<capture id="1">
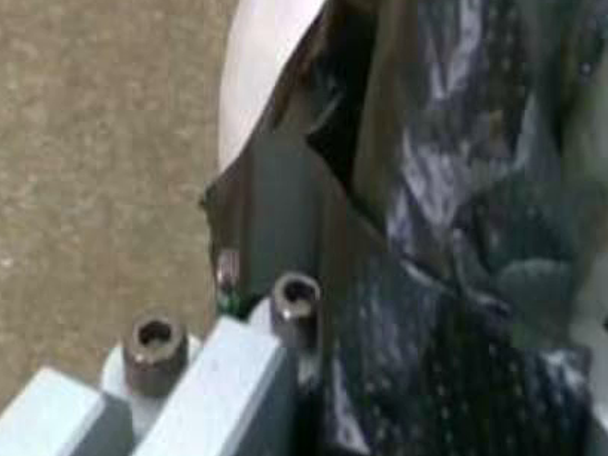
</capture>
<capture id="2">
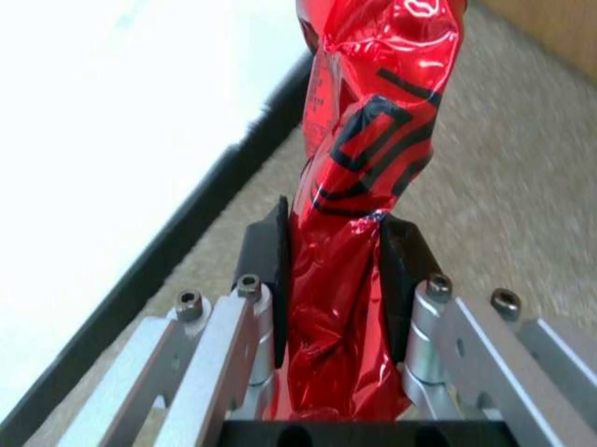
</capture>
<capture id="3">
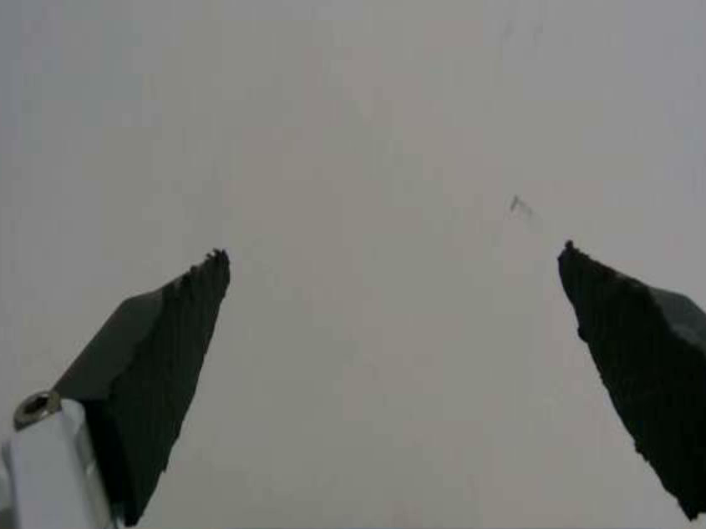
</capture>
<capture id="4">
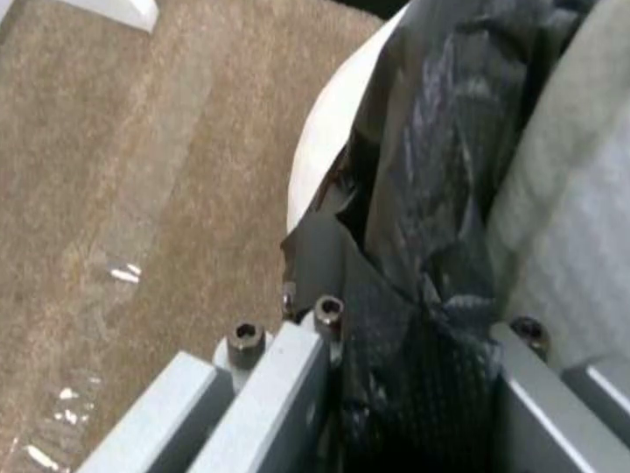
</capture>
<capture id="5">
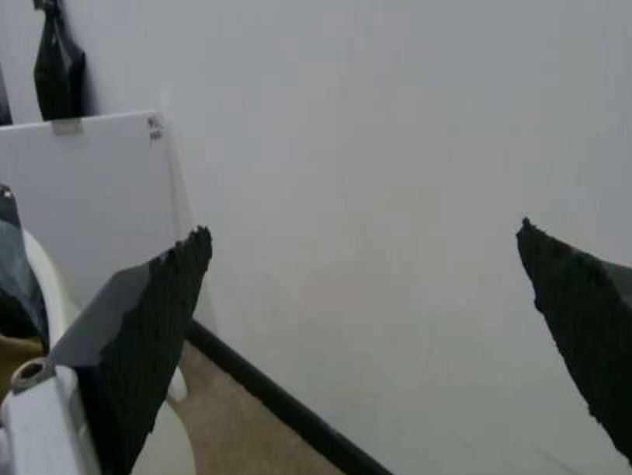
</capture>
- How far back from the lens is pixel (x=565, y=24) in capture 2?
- 256 millimetres
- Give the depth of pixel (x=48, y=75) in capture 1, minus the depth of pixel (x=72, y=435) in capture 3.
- 277 millimetres
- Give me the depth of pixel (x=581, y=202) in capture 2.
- 249 millimetres
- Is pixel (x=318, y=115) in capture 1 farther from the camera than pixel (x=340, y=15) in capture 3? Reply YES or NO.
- NO
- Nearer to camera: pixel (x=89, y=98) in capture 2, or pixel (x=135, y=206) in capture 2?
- pixel (x=89, y=98) in capture 2
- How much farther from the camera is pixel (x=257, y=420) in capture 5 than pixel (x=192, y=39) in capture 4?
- 270 millimetres
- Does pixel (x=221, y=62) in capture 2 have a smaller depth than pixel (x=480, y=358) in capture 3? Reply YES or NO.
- YES
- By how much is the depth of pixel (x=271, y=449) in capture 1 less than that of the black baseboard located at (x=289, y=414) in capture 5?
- 635 millimetres
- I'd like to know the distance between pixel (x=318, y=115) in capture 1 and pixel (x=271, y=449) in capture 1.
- 43 millimetres
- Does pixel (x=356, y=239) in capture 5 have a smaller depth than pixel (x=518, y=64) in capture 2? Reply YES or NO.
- NO
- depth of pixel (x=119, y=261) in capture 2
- 373 millimetres
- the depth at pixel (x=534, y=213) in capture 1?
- 83 millimetres
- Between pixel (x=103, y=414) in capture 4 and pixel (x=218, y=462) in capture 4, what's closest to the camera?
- pixel (x=218, y=462) in capture 4
